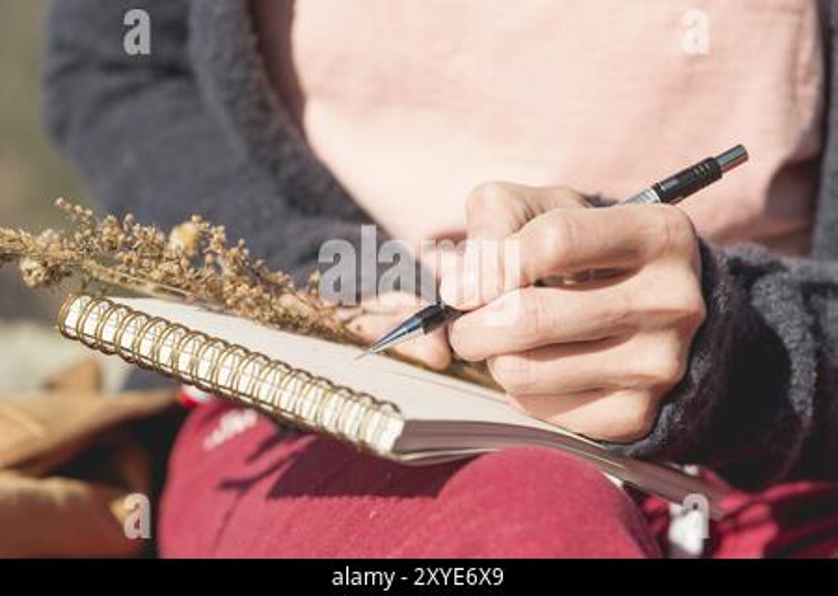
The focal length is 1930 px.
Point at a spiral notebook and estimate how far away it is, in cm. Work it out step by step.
Pixel: (337, 390)
Edges: (64, 311), (717, 496)
Apparent size = √((717 − 64)² + (496 − 311)²) = 679 px
Actual size ≈ 21.8 cm
Distance = focal length × actual size ÷ apparent size = 1930 × 21.8 ÷ 679 = 62.0 cm
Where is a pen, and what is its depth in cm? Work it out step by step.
Pixel: (650, 194)
Edges: (367, 351), (743, 149)
Apparent size = √((743 − 367)² + (351 − 149)²) = 427 px
Actual size ≈ 14.9 cm
Distance = focal length × actual size ÷ apparent size = 1930 × 14.9 ÷ 427 = 67.3 cm
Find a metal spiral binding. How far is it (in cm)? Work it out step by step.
Pixel: (229, 373)
Edges: (62, 310), (386, 429)
Apparent size = √((386 − 62)² + (429 − 310)²) = 345 px
Actual size ≈ 11.0 cm
Distance = focal length × actual size ÷ apparent size = 1930 × 11.0 ÷ 345 = 61.5 cm
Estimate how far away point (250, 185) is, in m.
0.87
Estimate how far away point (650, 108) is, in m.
0.78
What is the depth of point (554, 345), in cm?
63.5
